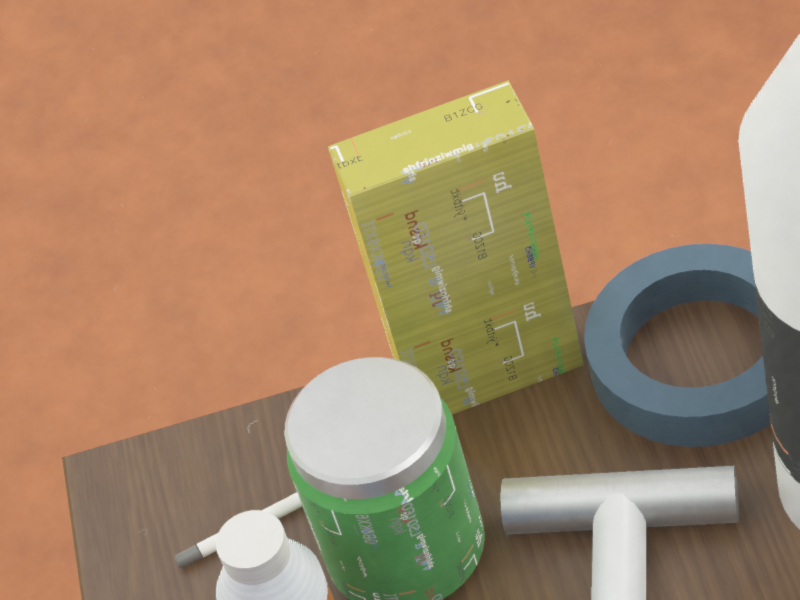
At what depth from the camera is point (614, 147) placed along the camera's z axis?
216.8cm

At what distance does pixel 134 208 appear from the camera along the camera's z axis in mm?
2243

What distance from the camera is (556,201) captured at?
2.13 metres

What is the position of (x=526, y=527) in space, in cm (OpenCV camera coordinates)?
(6.0, 10.8, 105.3)

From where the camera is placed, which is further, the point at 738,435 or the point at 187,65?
the point at 187,65

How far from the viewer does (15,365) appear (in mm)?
2132

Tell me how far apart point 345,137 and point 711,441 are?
1213mm

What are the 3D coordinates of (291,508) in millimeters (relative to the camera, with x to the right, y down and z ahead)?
(-54, 103, 1100)

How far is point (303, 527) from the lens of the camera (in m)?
1.10

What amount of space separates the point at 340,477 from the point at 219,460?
17.1 centimetres

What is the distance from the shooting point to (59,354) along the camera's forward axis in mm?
2131

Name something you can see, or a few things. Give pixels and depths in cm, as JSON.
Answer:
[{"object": "box", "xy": [462, 246], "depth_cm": 104.2}, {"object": "hammer", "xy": [620, 514], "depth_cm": 103.4}]

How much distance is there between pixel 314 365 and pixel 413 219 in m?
1.05

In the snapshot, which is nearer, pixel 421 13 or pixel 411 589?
pixel 411 589

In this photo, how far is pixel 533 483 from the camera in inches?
41.50

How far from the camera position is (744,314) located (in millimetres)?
1131

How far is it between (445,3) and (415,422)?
1.42m
